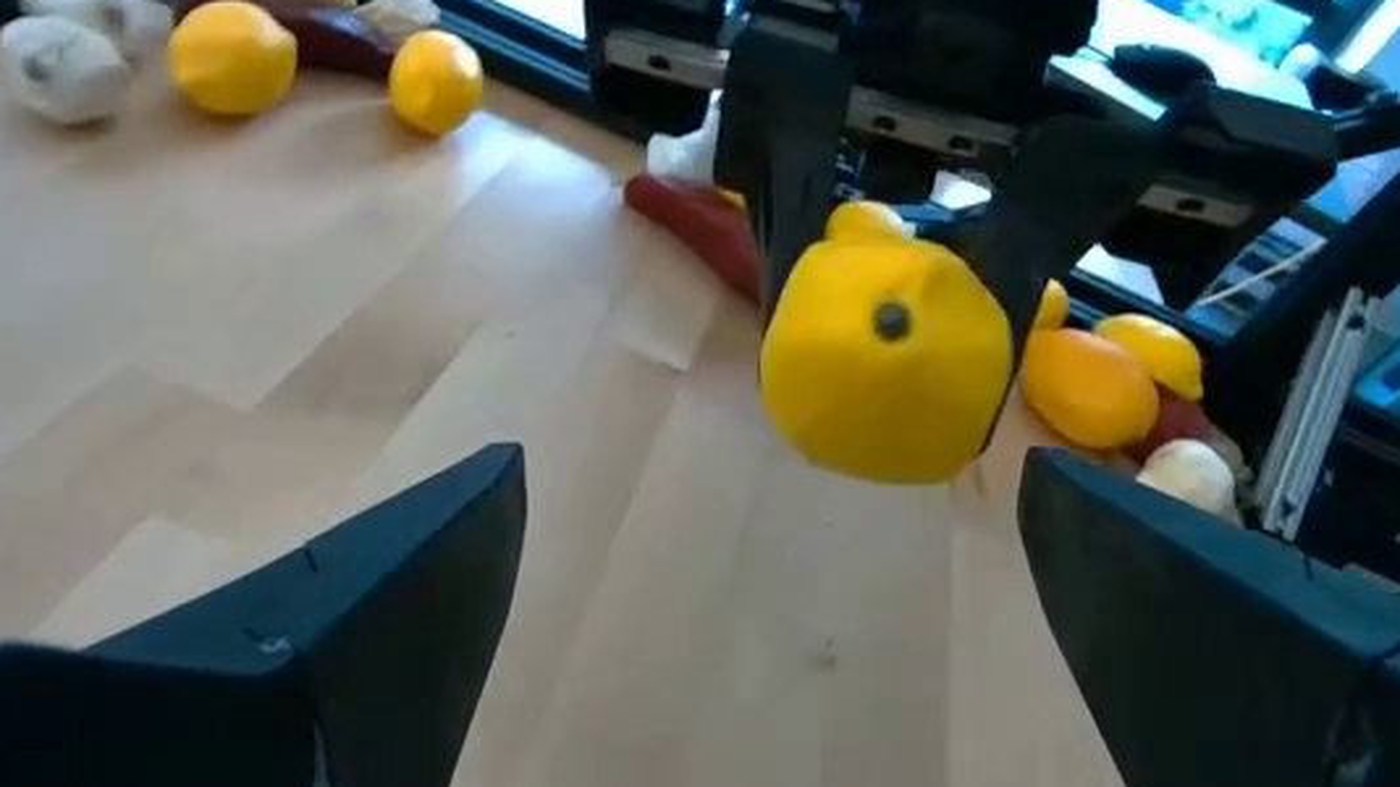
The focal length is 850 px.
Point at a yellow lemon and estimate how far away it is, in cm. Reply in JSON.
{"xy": [887, 342], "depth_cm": 14.7}
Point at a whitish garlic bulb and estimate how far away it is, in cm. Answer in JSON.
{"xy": [66, 69], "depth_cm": 36.4}
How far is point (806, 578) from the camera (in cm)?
34.3
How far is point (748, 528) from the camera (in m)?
0.352
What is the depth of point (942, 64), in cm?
20.5
